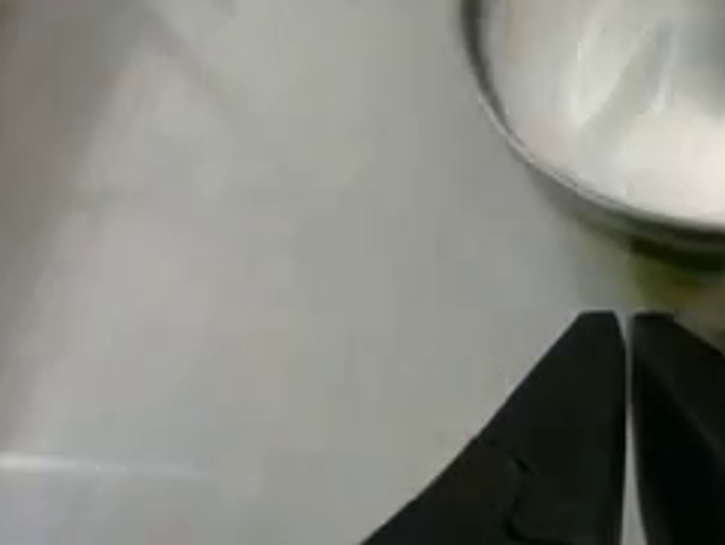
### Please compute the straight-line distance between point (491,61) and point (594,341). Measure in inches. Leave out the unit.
1.4

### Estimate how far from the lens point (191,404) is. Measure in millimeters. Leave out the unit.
215

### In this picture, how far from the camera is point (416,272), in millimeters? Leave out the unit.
207

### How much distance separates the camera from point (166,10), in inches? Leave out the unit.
10.7

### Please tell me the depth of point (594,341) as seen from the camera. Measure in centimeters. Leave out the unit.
9.3

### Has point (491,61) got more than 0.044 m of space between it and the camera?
Yes

